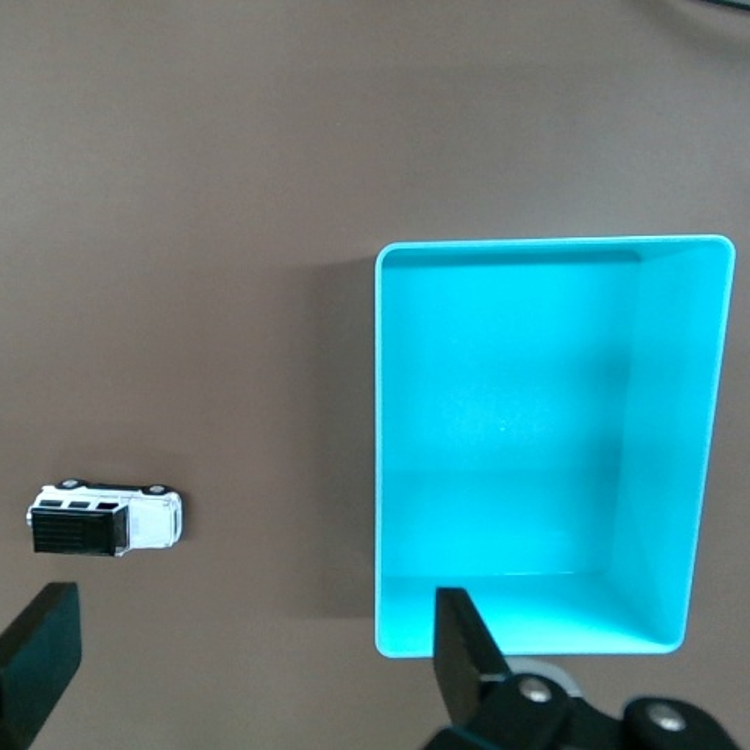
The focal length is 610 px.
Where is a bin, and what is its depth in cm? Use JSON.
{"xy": [549, 453], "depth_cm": 53.8}
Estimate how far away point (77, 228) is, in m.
0.502
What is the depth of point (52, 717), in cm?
61.4
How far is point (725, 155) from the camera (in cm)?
47.8
